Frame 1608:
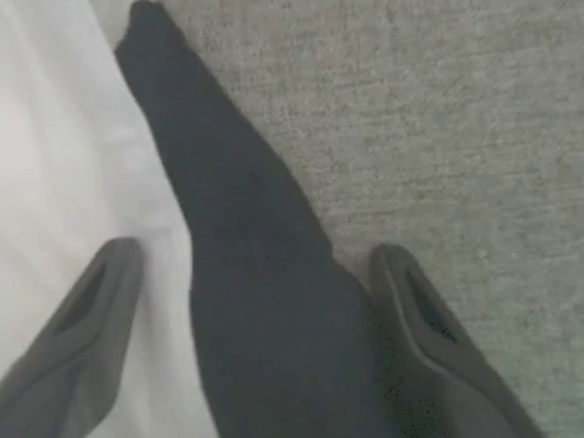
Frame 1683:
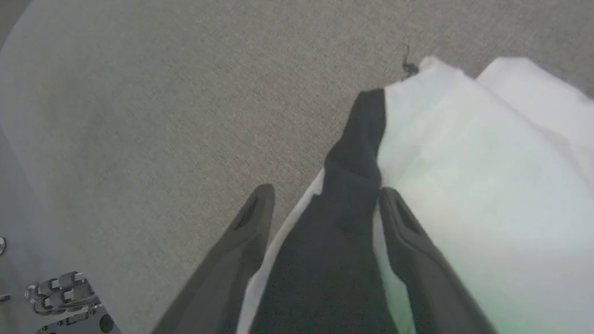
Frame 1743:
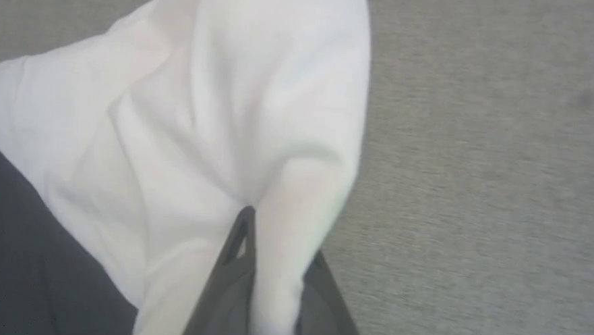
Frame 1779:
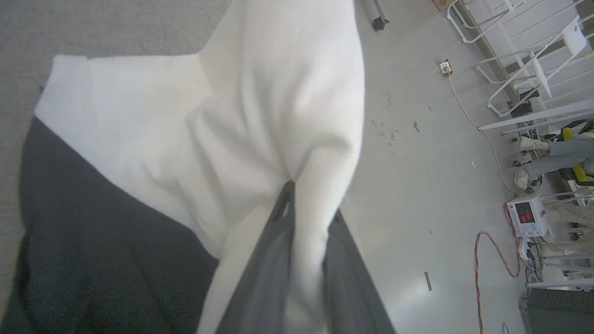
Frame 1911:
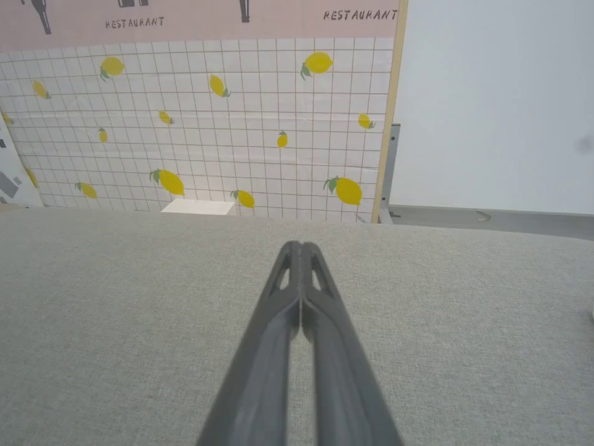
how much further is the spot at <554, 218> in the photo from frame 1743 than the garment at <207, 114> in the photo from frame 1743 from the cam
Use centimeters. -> Roughly 5.9 cm.
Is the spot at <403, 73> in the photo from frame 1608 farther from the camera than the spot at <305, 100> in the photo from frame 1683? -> No.
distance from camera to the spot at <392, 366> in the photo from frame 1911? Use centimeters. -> Roughly 23.8 cm.
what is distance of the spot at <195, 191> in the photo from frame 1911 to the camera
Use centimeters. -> Roughly 103.5 cm.
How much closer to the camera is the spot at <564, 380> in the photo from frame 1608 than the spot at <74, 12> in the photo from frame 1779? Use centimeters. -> 3.2 cm.
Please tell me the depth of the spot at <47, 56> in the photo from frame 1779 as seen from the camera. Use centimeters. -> Roughly 12.1 cm.
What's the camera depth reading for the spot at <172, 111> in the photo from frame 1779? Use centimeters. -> Roughly 14.1 cm.
